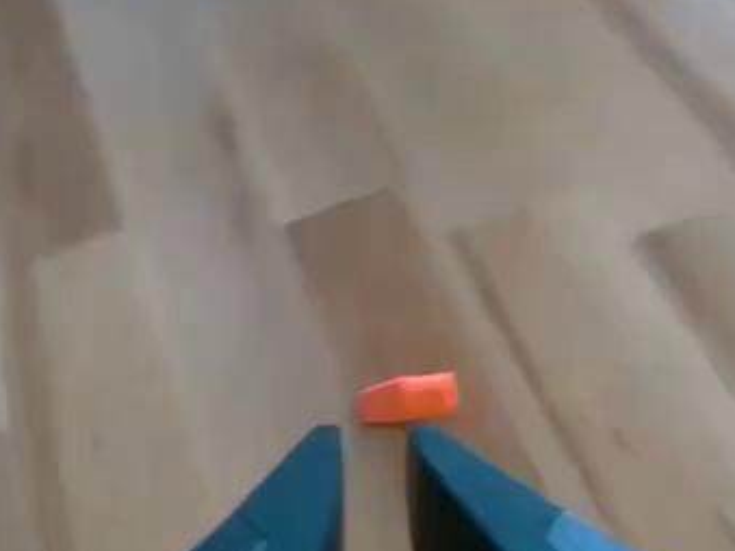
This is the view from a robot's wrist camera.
**Question:** Tell me how much farther the gripper must advance to line up with the tiny orange eraser at 408,398. Report lengths in centimeters.
**Answer:** 6.8

**Question:** In this picture, the tiny orange eraser at 408,398 is left of the gripper or right?
**Answer:** right

